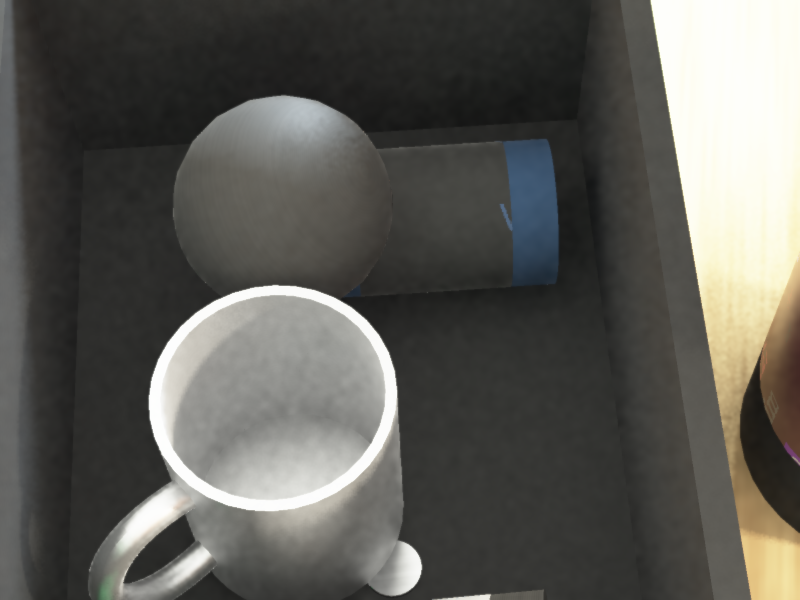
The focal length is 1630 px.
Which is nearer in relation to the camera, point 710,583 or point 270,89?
point 710,583

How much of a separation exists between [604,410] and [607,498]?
31mm

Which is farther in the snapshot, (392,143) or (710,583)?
(392,143)

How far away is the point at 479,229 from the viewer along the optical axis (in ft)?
1.736

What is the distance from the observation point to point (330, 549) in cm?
47.2

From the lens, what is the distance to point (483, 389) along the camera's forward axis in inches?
21.65

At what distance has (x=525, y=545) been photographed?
0.523 meters

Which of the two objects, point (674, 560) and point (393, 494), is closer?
point (674, 560)

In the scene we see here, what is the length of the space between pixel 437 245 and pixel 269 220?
83 mm

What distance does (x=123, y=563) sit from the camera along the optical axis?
448mm

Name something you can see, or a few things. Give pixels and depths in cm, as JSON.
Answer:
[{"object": "coin", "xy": [398, 572], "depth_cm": 51.8}, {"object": "mug", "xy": [269, 434], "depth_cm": 53.7}]

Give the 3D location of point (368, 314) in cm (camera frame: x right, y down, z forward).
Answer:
(-1.1, 0.5, 56.4)

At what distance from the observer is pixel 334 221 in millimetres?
468

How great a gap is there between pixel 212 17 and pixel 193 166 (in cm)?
8.0

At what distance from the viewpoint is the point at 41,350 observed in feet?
1.654

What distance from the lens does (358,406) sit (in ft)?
1.692

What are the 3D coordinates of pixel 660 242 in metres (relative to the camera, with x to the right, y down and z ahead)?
(0.071, -0.016, 0.441)

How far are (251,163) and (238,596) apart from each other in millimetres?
143
